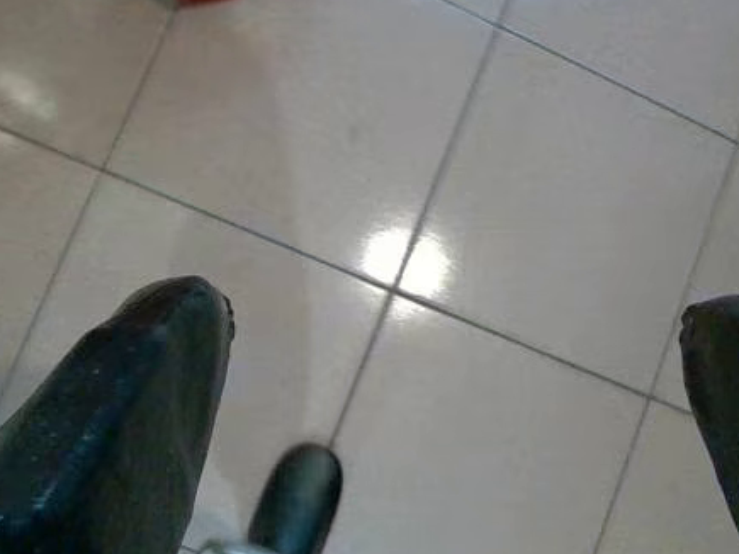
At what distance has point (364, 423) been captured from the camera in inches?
25.78

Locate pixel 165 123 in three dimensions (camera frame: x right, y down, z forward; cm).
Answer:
(-18.7, -14.2, 63.6)

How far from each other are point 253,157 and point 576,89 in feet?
1.12

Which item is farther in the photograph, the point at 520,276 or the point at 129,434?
the point at 520,276

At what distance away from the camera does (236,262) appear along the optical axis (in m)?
0.64

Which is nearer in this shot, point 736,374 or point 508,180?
point 736,374

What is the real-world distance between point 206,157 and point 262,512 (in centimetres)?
32.9

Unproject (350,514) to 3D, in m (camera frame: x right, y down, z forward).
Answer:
(-0.018, 0.222, 0.645)

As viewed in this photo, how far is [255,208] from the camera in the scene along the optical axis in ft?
2.13

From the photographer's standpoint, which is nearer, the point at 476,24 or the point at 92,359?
the point at 92,359

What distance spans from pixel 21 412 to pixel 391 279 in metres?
0.61

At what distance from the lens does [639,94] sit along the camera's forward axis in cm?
73.1

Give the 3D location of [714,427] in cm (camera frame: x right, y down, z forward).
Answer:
(4.7, 2.0, 9.2)

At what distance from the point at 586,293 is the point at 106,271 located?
469 millimetres

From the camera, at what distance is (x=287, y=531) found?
24.24 inches

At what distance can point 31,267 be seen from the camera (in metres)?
0.61

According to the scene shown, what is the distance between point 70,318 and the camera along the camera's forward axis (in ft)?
2.03

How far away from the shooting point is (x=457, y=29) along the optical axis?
693 mm

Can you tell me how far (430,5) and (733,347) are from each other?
66.5 cm

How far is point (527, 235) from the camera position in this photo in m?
0.70

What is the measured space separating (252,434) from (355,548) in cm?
14.5
